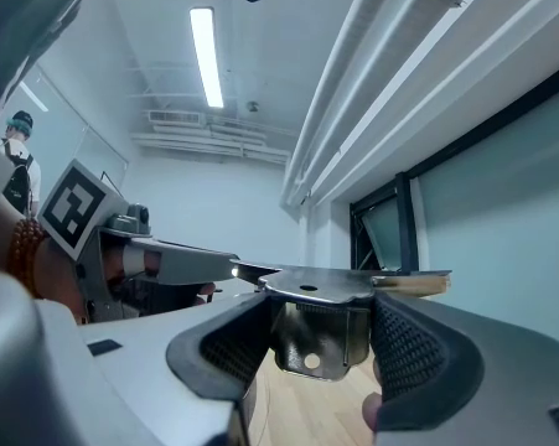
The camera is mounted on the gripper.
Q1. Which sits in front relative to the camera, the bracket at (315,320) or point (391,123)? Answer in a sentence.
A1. Weighing the bracket at (315,320) against point (391,123) for camera distance, the nearer is the bracket at (315,320).

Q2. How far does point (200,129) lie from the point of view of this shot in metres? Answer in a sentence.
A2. From where the picture was taken, point (200,129) is about 2.75 m away.

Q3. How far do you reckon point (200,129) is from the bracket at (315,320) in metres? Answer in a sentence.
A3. A string stretched from point (200,129) to the bracket at (315,320) would measure 3.32 m.

